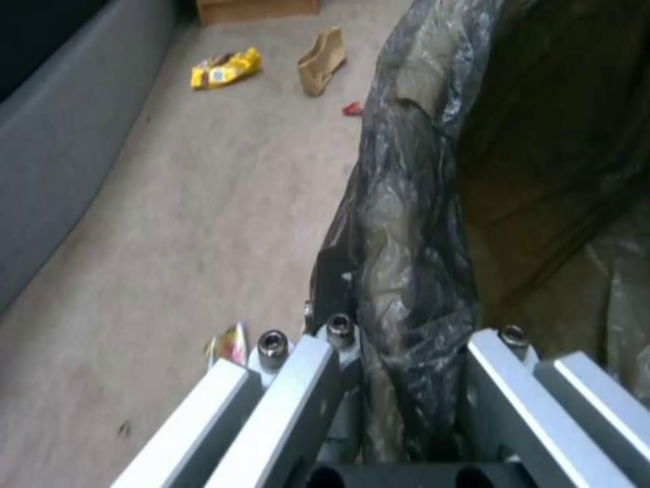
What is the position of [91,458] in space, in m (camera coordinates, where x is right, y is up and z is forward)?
(-0.292, -0.199, 0.409)

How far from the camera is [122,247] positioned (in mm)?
597

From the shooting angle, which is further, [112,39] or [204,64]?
[204,64]

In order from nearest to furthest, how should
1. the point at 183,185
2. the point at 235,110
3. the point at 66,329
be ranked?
the point at 66,329
the point at 183,185
the point at 235,110

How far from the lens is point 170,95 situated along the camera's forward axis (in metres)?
0.871

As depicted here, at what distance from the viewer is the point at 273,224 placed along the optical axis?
594mm

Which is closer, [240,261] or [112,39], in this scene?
[240,261]

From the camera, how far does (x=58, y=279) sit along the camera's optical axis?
1.868ft

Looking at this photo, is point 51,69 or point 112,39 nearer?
point 51,69

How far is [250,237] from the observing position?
22.92 inches

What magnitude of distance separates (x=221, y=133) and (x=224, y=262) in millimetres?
305

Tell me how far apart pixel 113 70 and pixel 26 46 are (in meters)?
0.182

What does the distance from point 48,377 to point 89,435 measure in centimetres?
11.5

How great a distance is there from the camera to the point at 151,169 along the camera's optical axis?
0.711 metres

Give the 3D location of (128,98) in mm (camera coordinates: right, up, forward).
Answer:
(-465, 264, 780)

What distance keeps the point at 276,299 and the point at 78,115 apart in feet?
1.592

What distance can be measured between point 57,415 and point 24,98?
1.253 feet

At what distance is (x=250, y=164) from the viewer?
2.269ft

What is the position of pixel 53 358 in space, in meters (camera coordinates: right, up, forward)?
(-0.405, -0.126, 0.488)

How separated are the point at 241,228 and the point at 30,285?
371mm

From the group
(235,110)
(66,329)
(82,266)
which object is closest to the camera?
(66,329)

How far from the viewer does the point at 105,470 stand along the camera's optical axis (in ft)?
1.311

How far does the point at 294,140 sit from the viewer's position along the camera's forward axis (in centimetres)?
72.2
